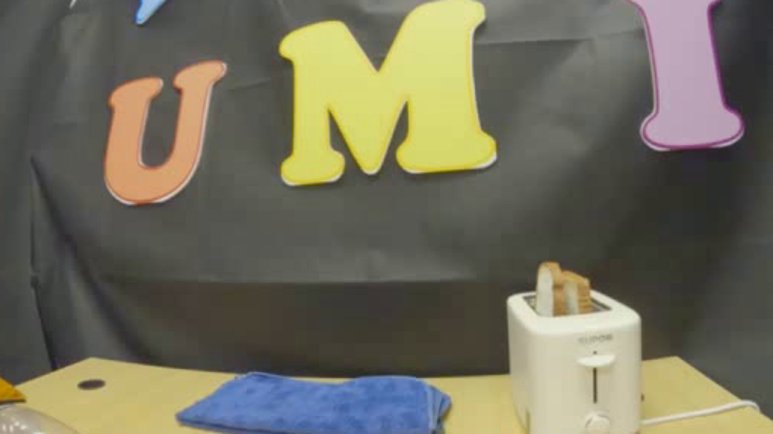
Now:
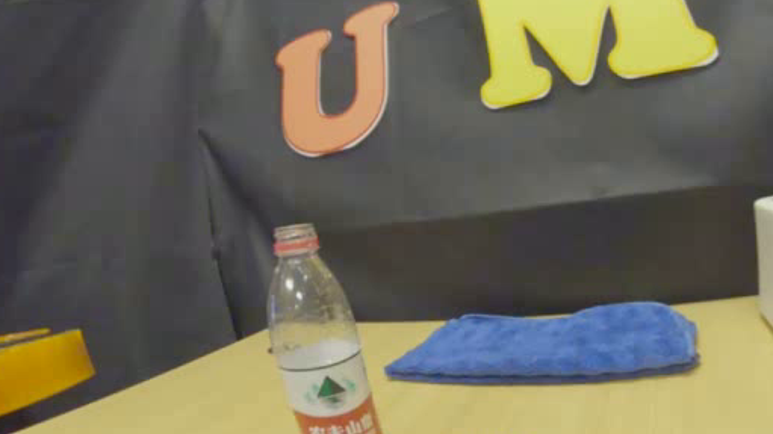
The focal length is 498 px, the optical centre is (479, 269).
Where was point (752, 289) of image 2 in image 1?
[506, 370]
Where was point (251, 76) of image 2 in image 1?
[87, 110]
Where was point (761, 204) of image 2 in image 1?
[511, 301]
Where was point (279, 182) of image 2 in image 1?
[94, 222]
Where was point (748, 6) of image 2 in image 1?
[534, 113]
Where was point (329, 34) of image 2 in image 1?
[160, 82]
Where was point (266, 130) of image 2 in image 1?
[91, 169]
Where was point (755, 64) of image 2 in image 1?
[529, 169]
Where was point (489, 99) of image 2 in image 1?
[287, 175]
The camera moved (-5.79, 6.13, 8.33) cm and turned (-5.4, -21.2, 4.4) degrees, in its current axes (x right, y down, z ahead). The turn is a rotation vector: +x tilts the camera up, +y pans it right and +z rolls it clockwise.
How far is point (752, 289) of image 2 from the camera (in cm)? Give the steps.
Same point in image 1: (506, 370)
Lens distortion: too large to triangulate
Estimated depth ≈ 65.6 cm
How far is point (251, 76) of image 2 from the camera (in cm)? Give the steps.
Same point in image 1: (87, 110)
Lens distortion: too large to triangulate
Estimated depth ≈ 101.5 cm
